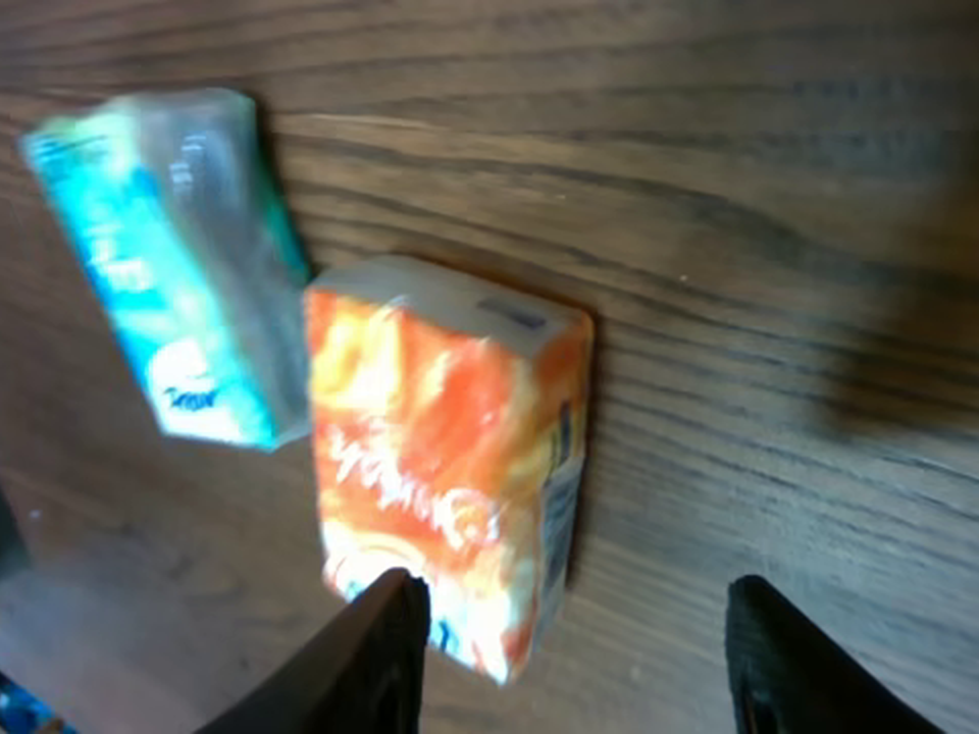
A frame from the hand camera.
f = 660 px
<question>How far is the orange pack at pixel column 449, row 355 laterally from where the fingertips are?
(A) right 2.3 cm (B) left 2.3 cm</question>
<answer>B</answer>
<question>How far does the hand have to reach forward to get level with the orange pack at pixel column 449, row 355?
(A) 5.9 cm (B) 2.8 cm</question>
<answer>B</answer>
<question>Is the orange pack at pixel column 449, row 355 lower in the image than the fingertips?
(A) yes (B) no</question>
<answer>B</answer>
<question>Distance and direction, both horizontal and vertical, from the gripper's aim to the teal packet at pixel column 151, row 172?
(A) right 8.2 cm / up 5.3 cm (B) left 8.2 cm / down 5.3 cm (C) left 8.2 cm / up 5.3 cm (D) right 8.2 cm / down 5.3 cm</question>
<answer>C</answer>
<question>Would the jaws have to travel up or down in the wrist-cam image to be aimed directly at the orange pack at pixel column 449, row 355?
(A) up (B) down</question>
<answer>A</answer>
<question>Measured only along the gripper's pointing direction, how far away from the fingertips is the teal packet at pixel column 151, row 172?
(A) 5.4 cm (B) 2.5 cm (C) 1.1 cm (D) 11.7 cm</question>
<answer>A</answer>
